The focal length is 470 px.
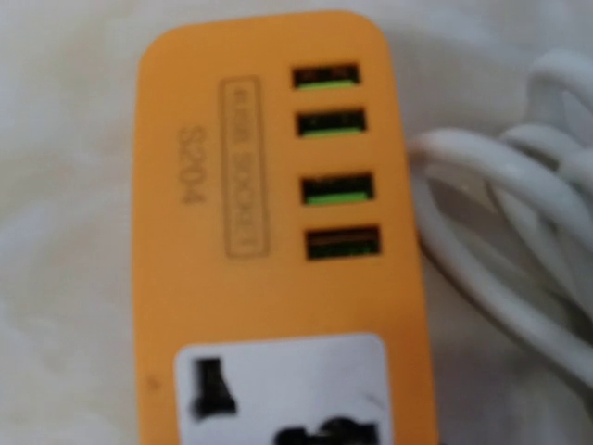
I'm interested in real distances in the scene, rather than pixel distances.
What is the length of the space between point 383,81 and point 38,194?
0.301ft

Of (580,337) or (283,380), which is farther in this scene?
(580,337)

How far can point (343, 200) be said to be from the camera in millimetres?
80

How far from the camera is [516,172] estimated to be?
8.1 cm

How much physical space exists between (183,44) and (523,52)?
0.299ft

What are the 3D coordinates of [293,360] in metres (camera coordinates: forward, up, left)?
(0.072, -0.021, 0.000)

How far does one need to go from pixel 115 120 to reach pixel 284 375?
8.4 centimetres

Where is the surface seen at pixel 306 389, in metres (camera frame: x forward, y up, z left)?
(0.071, -0.026, -0.002)

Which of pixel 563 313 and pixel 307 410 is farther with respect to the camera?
pixel 563 313

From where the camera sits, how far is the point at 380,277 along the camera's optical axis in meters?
0.075

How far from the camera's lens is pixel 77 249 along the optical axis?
0.112m

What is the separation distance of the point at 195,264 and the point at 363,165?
0.108ft

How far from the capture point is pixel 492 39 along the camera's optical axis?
12.0 cm

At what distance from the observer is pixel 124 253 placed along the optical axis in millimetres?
111

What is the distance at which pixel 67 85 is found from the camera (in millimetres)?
123

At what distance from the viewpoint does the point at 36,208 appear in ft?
0.378

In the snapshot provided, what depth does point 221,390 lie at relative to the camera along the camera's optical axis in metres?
0.072

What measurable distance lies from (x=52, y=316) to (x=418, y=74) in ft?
0.365

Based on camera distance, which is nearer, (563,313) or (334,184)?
(334,184)

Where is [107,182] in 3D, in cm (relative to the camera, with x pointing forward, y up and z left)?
(11.6, 1.0, 4.7)

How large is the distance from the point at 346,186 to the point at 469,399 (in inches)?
2.28
